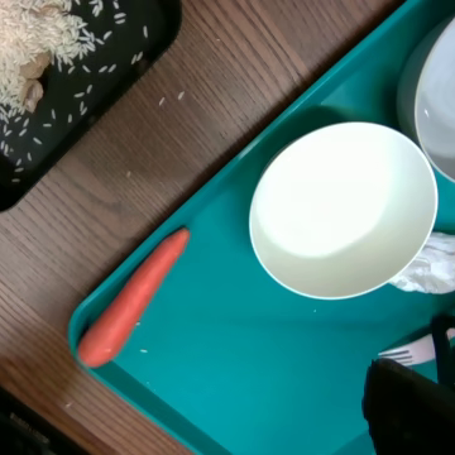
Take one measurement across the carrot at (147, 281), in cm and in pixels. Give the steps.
Actual size ≈ 13.4 cm
Endpoints: (85, 365), (187, 229)
Size in pixels = √((187 − 85)² + (365 − 229)²) = 170 px
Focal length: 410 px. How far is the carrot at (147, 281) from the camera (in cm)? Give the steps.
Depth = focal length × actual size / size in pixels = 410 × 13.4 / 170 = 32.3 cm
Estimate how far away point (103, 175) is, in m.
0.303
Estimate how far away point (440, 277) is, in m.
0.311
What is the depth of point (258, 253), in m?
0.269
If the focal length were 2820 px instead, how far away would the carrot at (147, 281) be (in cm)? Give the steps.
Depth = focal length × actual size / size in pixels = 2820 × 13.4 / 170 = 222.3 cm
